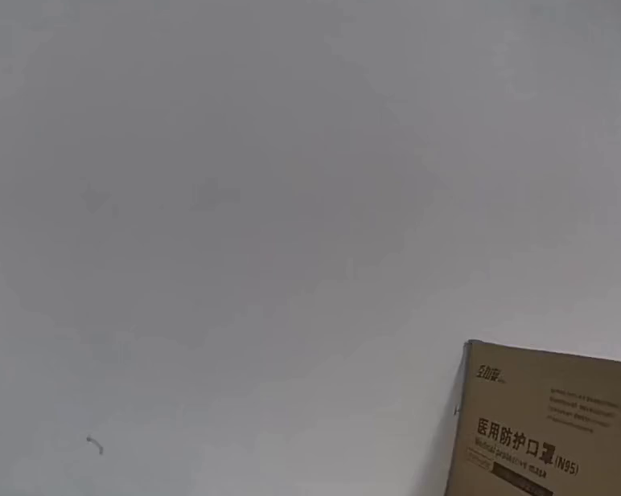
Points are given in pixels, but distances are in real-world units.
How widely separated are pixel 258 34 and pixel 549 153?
91.7 centimetres

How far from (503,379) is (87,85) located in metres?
1.236

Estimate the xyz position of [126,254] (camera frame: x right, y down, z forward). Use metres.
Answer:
(-0.417, 0.002, 1.001)

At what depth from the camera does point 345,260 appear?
1.134m

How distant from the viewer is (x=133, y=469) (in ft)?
3.014

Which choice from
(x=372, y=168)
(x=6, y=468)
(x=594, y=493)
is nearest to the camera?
(x=594, y=493)

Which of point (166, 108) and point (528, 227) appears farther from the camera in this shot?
point (528, 227)

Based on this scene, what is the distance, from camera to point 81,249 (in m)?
0.976

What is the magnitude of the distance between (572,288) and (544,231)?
199 mm

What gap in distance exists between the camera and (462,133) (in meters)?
1.280

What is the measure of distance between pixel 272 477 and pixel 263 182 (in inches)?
28.27

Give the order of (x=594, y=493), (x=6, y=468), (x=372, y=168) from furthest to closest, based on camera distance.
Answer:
(x=372, y=168) > (x=6, y=468) > (x=594, y=493)

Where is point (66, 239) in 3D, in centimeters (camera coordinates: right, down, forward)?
(-55.8, -4.4, 97.0)

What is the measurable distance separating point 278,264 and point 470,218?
554 mm

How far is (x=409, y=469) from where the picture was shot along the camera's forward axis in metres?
1.102

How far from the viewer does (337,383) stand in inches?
42.61

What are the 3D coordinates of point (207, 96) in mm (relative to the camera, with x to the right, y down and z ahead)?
(-237, -390, 1111)

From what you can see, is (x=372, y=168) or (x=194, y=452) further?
(x=372, y=168)

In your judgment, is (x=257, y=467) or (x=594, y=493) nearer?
(x=594, y=493)

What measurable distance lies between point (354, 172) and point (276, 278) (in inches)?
13.43

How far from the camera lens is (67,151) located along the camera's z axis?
1003 mm

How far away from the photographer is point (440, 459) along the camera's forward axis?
44.48 inches

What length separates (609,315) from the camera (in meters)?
1.345
